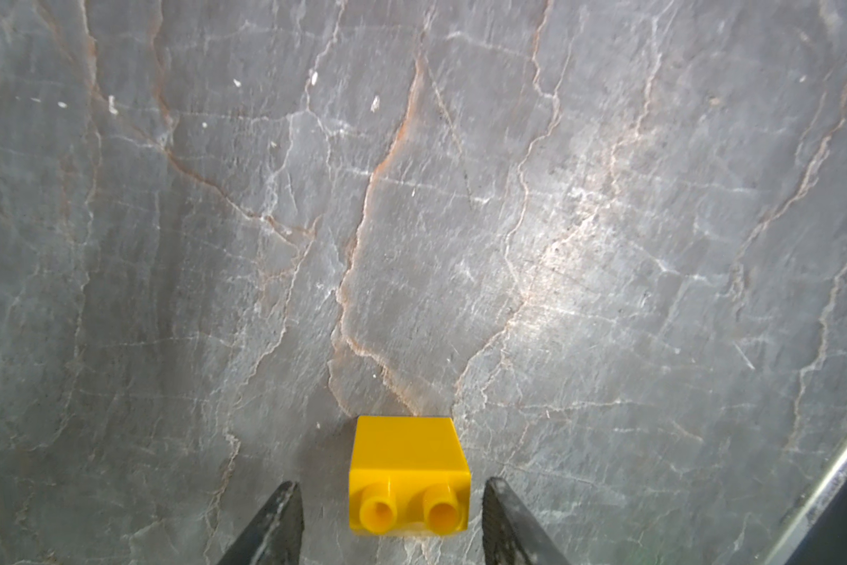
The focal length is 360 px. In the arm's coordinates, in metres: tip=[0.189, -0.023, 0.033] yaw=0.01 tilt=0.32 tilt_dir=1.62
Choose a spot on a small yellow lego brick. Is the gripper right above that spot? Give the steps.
Small yellow lego brick: at (406, 475)
Spot straight below the gripper: (391, 504)
Offset right in the image ~ 0.004 m
Offset up in the image ~ 0.012 m
Image right, in the arm's axes = (cos(yaw), sin(yaw)) = (cos(0.01), sin(0.01)) = (1.000, 0.010)
Image up, in the arm's axes = (-sin(yaw), cos(yaw)) = (-0.010, 1.000)
Move = offset right * image right + offset up * image up = 0.004 * (1.000, 0.010) + 0.012 * (-0.010, 1.000) = (0.004, 0.012) m
New position = tip + move = (0.189, -0.023) + (0.004, 0.012) = (0.193, -0.011) m
Length of the move = sqrt(0.004**2 + 0.012**2) = 0.013 m
Lined up (within 0.02 m)? 0.013 < 0.02, so yes
